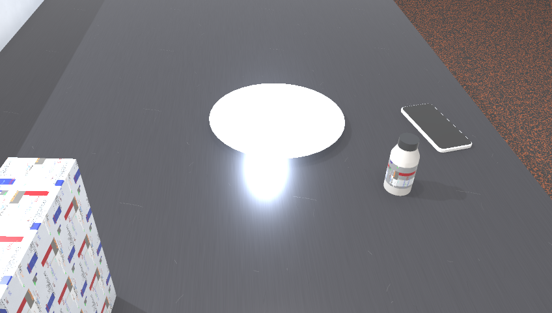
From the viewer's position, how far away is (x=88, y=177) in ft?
2.478

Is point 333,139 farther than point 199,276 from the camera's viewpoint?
Yes

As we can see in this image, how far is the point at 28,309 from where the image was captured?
365 millimetres

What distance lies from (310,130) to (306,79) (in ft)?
0.664

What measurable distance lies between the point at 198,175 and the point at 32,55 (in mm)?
604

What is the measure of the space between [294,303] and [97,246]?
244 mm

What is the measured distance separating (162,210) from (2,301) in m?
0.375

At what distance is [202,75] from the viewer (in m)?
1.036

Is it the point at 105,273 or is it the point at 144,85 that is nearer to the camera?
the point at 105,273

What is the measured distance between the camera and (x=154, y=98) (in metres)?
0.954

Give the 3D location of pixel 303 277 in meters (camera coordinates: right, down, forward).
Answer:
(0.036, 0.159, 0.614)

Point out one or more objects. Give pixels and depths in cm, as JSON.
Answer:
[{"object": "plate", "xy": [276, 120], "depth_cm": 89.5}, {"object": "phone", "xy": [436, 128], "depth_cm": 88.5}, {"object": "bottle", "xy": [402, 165], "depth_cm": 70.8}]

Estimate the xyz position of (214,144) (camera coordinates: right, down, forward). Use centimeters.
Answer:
(-11.0, -2.2, 83.6)

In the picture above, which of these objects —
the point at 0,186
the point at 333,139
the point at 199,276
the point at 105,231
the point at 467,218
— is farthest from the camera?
the point at 333,139

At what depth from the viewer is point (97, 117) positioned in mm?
892

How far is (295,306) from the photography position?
22.77 inches

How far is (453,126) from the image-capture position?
0.890m

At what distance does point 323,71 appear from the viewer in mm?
1068
